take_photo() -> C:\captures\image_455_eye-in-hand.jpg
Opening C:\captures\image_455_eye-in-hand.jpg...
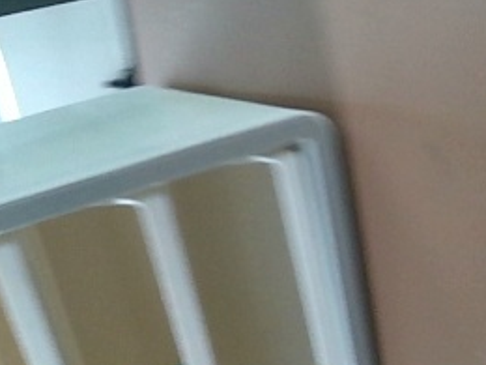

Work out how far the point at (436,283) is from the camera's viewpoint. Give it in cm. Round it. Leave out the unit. 29
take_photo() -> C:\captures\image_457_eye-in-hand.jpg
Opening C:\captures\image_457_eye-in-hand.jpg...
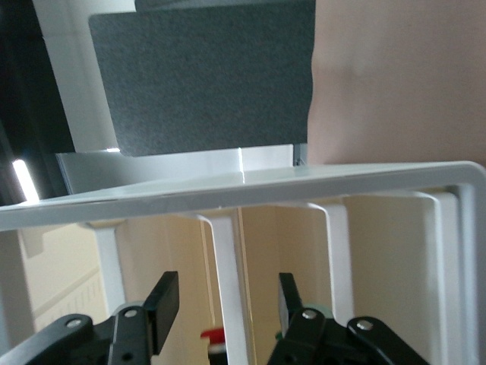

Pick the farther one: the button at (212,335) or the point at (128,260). button at (212,335)
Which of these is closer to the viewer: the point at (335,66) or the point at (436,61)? point at (436,61)
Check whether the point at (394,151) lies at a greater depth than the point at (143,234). yes
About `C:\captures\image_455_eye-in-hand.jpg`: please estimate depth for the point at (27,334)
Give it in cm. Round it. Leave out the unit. 30
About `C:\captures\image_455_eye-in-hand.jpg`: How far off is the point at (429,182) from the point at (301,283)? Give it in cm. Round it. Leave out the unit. 11
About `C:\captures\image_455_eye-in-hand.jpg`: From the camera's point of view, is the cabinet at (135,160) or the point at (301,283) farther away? point at (301,283)
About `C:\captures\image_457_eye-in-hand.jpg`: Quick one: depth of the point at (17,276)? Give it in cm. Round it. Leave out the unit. 18
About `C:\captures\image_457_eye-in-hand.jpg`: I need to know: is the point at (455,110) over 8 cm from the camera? yes
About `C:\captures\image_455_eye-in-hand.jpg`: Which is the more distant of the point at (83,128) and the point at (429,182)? point at (83,128)
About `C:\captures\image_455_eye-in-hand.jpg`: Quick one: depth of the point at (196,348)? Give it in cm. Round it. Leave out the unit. 34
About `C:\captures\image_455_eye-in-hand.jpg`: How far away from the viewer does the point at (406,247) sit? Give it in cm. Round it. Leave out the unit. 31
